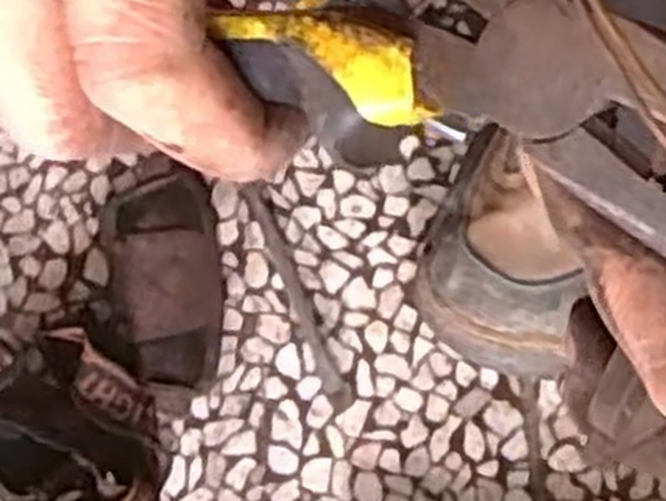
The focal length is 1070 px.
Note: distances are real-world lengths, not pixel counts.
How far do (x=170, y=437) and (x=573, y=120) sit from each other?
1.065ft

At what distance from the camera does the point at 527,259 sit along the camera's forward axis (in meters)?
0.398

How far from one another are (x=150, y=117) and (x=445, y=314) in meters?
0.254

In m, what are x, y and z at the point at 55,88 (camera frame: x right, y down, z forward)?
(-0.043, -0.025, 0.176)

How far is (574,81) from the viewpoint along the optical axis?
0.145 m

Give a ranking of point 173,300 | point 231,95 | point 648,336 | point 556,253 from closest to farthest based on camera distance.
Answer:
point 648,336, point 231,95, point 556,253, point 173,300

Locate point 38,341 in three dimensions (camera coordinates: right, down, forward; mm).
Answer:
(-121, 38, 457)

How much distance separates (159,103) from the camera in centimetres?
16.4

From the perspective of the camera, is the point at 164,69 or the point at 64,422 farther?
the point at 64,422

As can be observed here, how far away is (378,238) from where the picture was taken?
0.459m

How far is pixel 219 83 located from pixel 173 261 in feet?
0.963

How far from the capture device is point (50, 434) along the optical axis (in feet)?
1.349

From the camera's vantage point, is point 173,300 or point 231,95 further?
point 173,300

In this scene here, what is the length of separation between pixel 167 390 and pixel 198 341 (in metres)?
0.024

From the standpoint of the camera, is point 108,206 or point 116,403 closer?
point 116,403

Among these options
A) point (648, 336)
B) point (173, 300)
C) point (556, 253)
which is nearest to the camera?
point (648, 336)

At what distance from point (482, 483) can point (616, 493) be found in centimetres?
5.3

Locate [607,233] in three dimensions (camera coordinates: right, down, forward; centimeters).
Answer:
(3.9, -0.3, 14.8)

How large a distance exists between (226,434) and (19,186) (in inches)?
5.80

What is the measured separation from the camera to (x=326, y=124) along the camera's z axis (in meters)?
0.162

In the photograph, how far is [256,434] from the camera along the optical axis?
437 millimetres

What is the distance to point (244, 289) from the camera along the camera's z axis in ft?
1.507

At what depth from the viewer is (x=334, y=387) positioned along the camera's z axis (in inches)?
17.29
